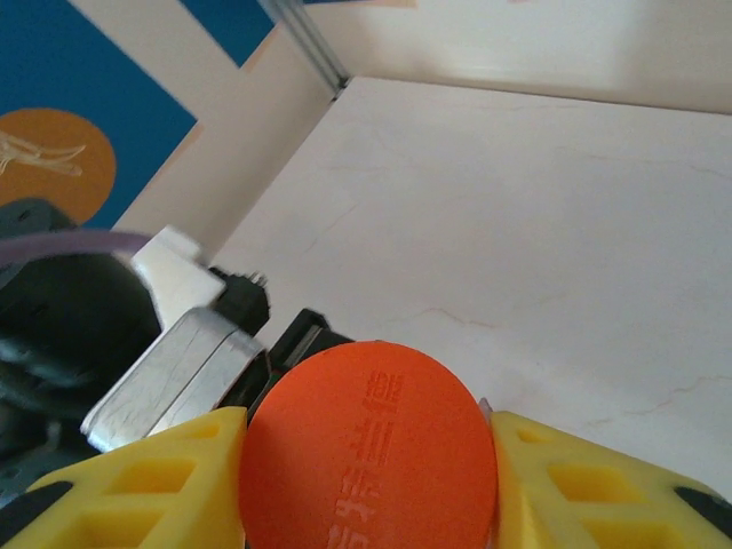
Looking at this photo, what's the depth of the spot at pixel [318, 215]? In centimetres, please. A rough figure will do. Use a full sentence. Measured from the camera, the spot at pixel [318, 215] is 65 centimetres away.
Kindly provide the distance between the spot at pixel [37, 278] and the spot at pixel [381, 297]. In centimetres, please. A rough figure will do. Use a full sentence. The spot at pixel [37, 278] and the spot at pixel [381, 297] are 39 centimetres apart.
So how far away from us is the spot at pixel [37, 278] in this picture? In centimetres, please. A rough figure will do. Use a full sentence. The spot at pixel [37, 278] appears at a camera distance of 16 centimetres.
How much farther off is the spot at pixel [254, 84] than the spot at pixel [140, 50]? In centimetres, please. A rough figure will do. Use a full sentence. Behind the spot at pixel [140, 50], at a greater camera distance, sits the spot at pixel [254, 84], by 13 centimetres.
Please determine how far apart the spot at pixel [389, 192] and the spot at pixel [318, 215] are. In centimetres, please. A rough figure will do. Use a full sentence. The vector from the spot at pixel [389, 192] to the spot at pixel [318, 215] has a length of 11 centimetres.
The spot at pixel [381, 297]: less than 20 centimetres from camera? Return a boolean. false
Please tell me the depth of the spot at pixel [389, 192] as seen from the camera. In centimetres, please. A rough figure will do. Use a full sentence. From the viewpoint of this photo, the spot at pixel [389, 192] is 60 centimetres away.
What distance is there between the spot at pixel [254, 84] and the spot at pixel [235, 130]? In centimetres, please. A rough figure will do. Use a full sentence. From the spot at pixel [254, 84] to the spot at pixel [235, 130] it is 8 centimetres.
